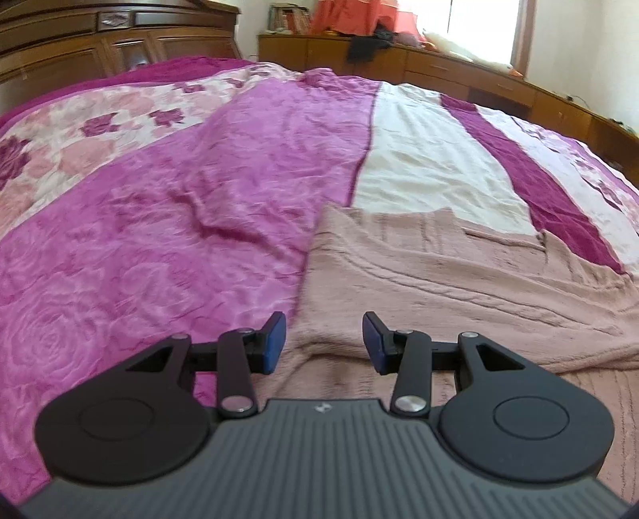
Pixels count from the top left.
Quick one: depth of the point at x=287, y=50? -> 201.8cm
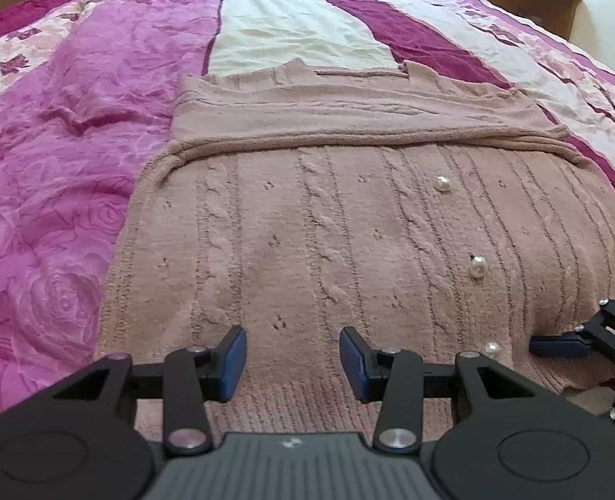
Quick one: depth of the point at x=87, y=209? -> 22.7cm
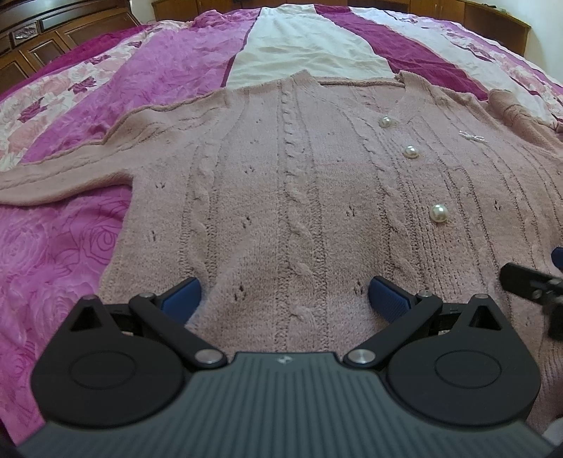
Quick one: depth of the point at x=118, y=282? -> 14.0cm
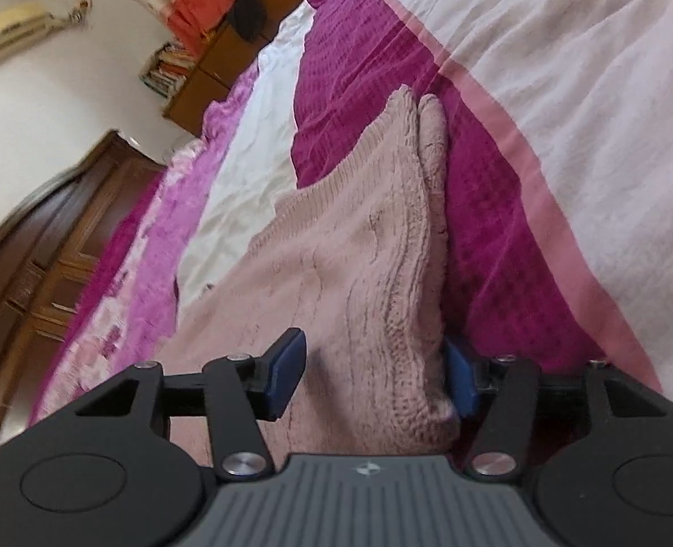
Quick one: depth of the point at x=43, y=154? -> 164.4cm
